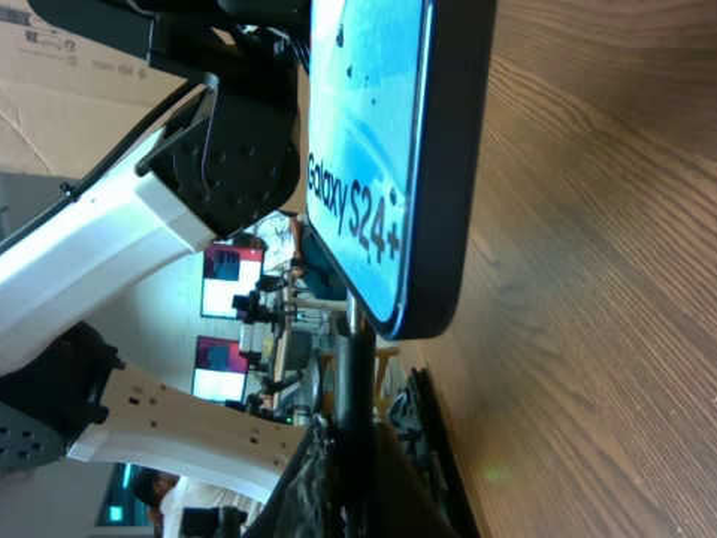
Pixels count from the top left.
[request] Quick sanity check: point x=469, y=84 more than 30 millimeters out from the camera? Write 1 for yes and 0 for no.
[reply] 1
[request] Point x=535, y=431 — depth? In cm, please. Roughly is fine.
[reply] 38 centimeters.
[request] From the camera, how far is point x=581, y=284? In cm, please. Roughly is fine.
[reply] 35 centimeters.
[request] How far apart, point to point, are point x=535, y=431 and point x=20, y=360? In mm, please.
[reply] 367 millimeters.
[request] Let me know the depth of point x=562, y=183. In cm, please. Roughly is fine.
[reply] 38 centimeters.
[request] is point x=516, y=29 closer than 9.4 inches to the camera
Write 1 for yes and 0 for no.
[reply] 0
